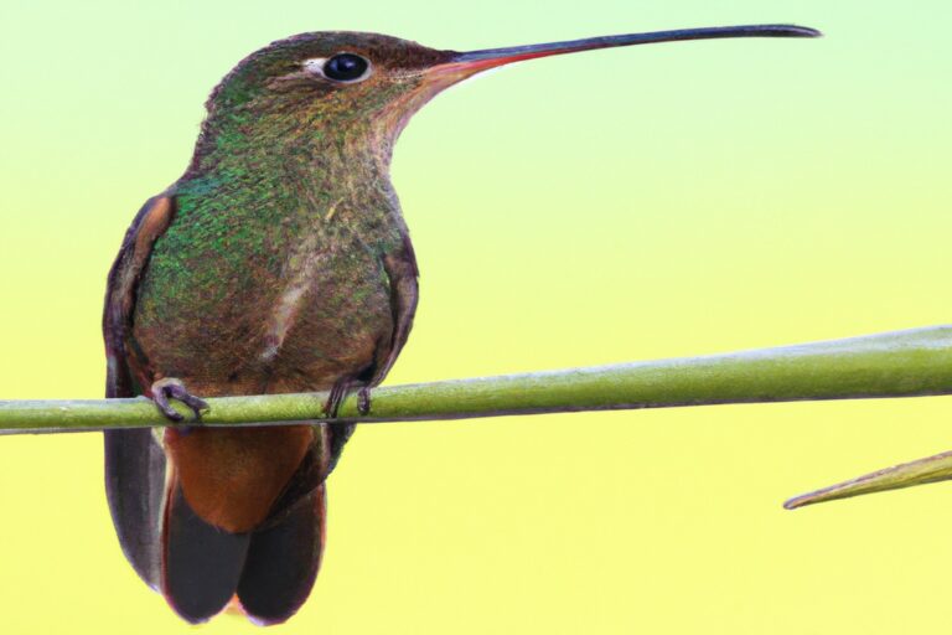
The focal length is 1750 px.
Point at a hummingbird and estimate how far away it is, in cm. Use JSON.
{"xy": [277, 308], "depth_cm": 16.2}
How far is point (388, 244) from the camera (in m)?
0.169
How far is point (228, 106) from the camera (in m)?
0.172
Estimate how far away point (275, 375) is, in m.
0.164
